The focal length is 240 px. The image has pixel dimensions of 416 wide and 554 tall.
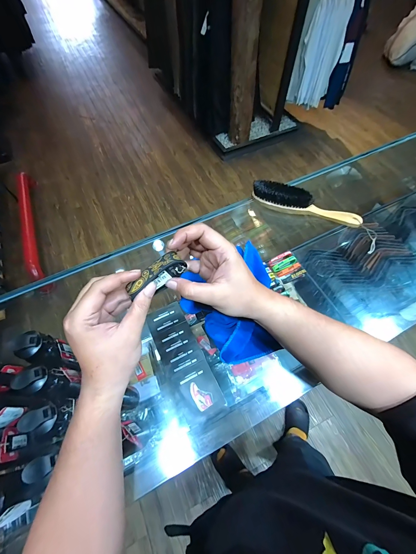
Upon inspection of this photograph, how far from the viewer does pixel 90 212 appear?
2297 millimetres

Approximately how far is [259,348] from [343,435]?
4.777 ft

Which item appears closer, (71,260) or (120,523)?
(120,523)

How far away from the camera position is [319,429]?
1.42m

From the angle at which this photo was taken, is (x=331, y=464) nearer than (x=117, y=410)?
No

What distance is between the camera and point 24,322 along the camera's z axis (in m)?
1.68

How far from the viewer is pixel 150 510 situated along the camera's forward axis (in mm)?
1256

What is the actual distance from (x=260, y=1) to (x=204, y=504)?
3.33 metres

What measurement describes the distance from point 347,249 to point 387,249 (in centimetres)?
23.8

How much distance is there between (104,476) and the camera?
0.27 m

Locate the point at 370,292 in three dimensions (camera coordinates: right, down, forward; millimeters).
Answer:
(694, 65, 1028)

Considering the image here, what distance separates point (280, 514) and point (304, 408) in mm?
1256

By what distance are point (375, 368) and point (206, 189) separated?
240.5 cm

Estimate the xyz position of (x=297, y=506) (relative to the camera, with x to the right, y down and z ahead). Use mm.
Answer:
(117, 303, 317)

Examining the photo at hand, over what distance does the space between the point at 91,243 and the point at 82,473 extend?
2128 mm

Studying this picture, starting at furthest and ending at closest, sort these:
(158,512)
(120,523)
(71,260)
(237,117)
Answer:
(237,117) > (71,260) > (158,512) > (120,523)

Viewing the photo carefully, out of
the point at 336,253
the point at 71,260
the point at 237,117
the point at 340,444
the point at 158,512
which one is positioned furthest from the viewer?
the point at 237,117

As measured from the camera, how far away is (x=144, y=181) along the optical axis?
254.0cm

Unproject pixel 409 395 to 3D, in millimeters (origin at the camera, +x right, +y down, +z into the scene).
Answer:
(258, 152, 308)

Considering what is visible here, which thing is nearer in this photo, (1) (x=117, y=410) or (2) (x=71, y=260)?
(1) (x=117, y=410)

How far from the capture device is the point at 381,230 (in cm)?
103.3

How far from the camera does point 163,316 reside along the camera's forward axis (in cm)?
74.1

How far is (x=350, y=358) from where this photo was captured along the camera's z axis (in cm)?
32.4
